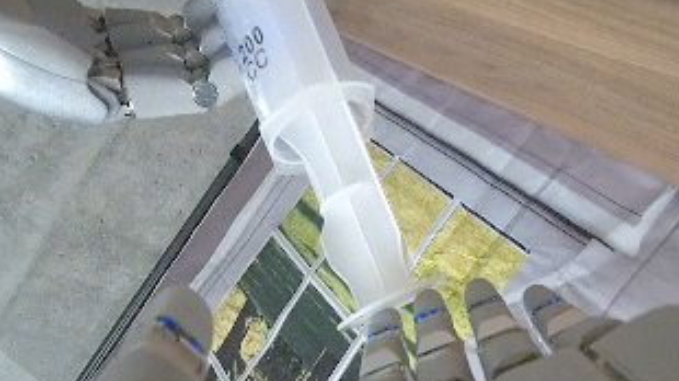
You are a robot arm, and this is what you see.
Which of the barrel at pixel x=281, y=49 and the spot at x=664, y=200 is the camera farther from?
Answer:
The spot at x=664, y=200 sits farther back.
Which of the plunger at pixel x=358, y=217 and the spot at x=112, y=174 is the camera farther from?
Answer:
The spot at x=112, y=174 sits farther back.
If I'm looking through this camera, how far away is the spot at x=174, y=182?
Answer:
Depth: 96.3 centimetres.
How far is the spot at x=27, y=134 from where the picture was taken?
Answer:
Somewhere near 84.2 centimetres.
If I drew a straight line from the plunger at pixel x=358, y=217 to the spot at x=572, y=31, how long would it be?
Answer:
Just about 29.0 centimetres.
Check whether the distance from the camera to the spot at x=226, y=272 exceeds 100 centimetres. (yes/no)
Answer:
no
